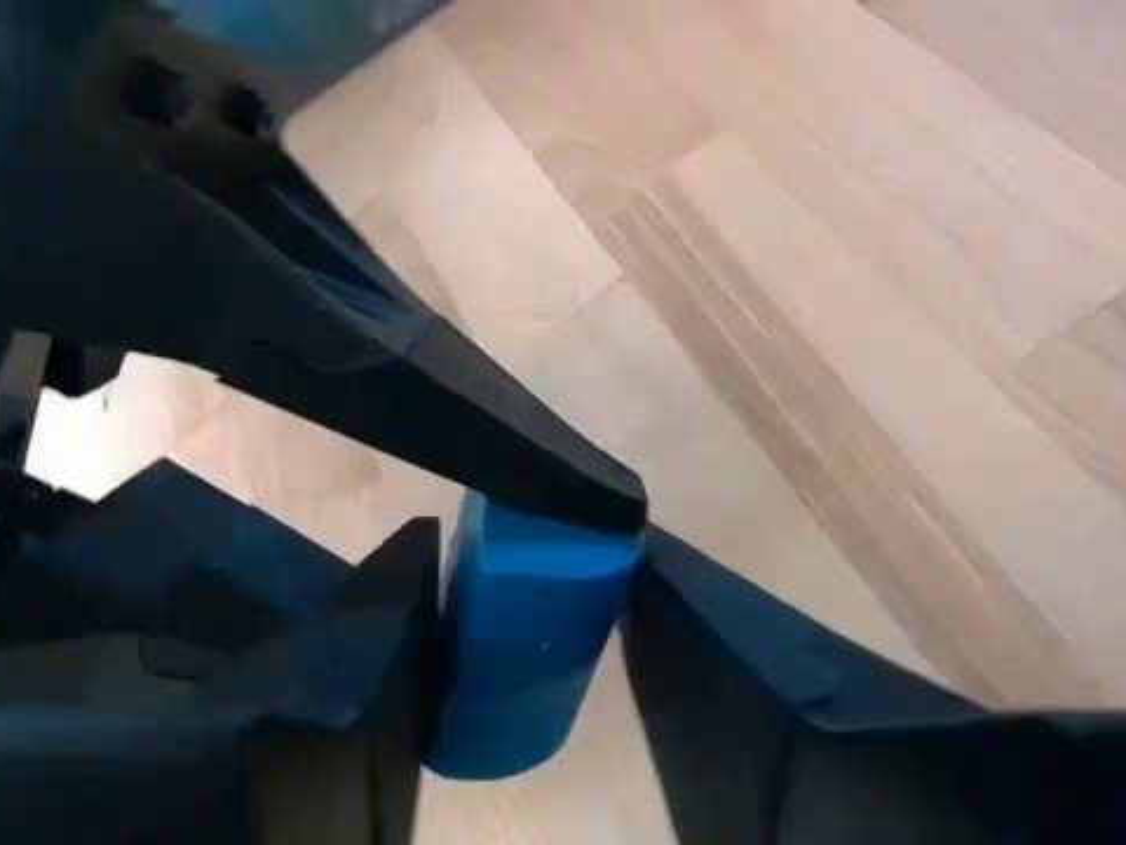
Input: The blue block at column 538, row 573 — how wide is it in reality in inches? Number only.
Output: 0.8
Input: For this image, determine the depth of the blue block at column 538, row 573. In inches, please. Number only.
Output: 3.3
